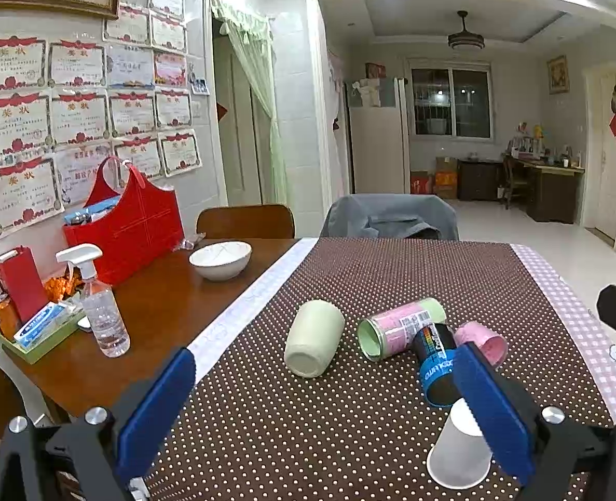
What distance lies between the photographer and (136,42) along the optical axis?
3.251 ft

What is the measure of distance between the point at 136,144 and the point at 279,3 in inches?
78.84

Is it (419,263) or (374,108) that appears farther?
(374,108)

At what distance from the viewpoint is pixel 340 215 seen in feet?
4.019

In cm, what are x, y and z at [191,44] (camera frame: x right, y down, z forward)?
(-61.7, -107.0, 133.7)

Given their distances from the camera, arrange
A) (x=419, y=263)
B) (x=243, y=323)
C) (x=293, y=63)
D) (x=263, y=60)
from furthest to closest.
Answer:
(x=293, y=63)
(x=263, y=60)
(x=419, y=263)
(x=243, y=323)

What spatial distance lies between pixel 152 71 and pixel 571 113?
182.98 inches

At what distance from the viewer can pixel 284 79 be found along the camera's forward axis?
2350mm

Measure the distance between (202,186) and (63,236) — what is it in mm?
860

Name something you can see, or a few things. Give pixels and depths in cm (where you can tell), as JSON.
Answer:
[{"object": "white bowl", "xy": [219, 260]}, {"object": "red bag", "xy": [125, 229], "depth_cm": 84.9}, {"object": "spray bottle", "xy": [98, 301], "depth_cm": 48.4}]

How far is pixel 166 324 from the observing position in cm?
60.7

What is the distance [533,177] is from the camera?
131.77 inches

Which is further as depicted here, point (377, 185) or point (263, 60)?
point (377, 185)

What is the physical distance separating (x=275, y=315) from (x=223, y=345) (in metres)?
0.125

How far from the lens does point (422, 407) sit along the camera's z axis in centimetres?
35.4

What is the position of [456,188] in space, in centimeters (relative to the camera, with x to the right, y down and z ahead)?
(233.0, -98.8, 458.9)

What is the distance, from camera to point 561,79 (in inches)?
114.70

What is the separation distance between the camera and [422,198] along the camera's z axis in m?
1.150
